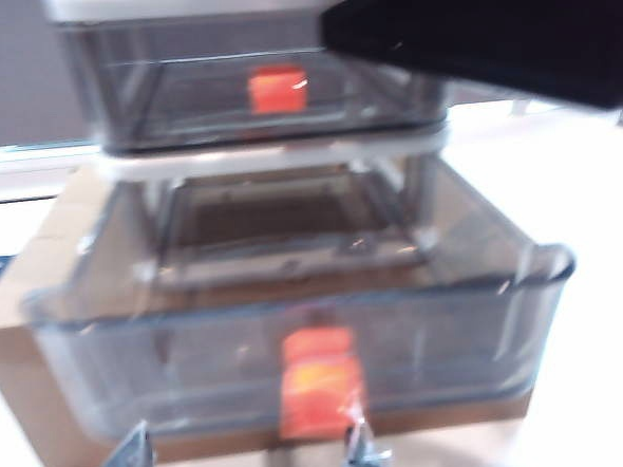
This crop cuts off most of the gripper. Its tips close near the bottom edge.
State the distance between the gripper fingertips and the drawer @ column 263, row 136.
About 11.1 cm.

